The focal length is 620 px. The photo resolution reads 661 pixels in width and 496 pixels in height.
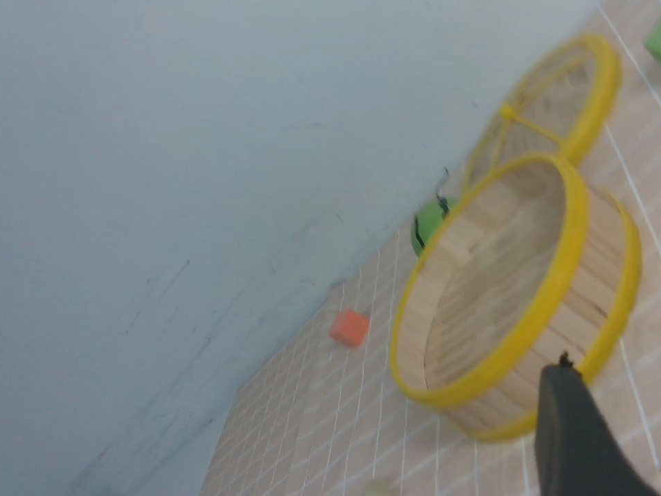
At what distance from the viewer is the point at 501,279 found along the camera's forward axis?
1.576 ft

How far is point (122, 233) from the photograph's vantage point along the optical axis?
2.928ft

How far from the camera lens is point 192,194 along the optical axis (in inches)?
34.03

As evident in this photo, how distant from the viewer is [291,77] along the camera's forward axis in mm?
781

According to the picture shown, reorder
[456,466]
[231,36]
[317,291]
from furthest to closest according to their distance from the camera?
[317,291] > [231,36] > [456,466]

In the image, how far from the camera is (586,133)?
0.538 metres

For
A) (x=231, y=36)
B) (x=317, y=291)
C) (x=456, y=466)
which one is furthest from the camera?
(x=317, y=291)

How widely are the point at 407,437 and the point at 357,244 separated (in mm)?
414

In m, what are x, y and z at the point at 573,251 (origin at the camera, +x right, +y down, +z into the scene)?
(0.146, 0.002, 0.367)

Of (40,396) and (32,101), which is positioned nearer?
(32,101)

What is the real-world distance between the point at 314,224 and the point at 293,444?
0.307 metres

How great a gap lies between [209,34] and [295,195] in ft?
0.763

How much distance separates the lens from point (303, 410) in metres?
0.771

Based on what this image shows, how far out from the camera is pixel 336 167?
33.38 inches

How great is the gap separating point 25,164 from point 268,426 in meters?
0.462

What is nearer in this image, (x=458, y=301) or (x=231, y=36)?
(x=458, y=301)

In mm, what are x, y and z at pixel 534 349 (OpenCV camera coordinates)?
(121, 60, 361)

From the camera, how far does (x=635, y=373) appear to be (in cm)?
36.5

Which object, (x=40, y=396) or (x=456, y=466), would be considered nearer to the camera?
(x=456, y=466)

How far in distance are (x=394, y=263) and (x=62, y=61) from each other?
459 millimetres

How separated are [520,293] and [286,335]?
585 mm

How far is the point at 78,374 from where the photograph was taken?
1023 millimetres

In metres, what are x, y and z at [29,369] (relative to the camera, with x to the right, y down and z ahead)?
(-0.464, 0.189, 1.010)
